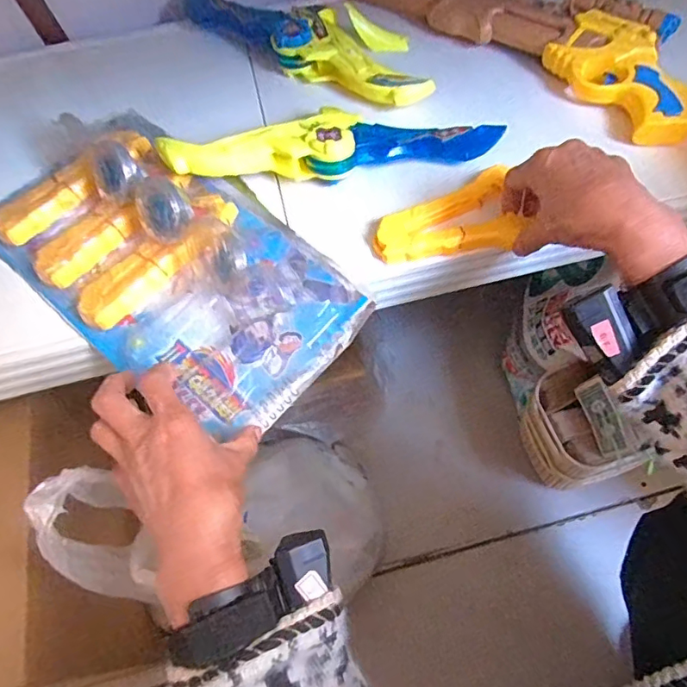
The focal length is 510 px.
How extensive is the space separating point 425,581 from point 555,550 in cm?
17.9

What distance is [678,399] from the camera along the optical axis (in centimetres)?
30.2

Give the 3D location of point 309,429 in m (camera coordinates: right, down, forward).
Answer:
(-0.042, 0.114, 0.656)

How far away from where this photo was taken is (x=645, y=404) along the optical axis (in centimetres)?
31.7

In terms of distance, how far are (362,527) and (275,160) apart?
1.322ft

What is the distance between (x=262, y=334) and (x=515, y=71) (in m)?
0.38

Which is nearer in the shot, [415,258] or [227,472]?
[227,472]

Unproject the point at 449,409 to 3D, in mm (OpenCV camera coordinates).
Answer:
(159, 101, 743)

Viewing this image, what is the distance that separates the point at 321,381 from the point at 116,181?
0.977ft

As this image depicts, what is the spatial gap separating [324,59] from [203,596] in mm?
494

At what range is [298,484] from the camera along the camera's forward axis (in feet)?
1.96

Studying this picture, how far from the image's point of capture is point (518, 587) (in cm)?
61.7

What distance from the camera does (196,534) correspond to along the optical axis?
0.975 ft

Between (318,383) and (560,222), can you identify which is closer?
(560,222)

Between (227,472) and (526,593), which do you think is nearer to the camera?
(227,472)

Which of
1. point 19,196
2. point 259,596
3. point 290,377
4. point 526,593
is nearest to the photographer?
point 259,596

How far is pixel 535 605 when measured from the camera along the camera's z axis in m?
0.60

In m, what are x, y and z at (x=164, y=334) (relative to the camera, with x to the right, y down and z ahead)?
(-0.142, -0.003, 0.437)

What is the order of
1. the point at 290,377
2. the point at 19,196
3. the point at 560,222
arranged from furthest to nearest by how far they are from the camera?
the point at 19,196 → the point at 290,377 → the point at 560,222

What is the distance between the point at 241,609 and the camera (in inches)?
10.60

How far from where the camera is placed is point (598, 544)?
609 millimetres

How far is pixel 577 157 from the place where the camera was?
35.0cm

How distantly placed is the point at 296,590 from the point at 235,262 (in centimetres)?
24.2
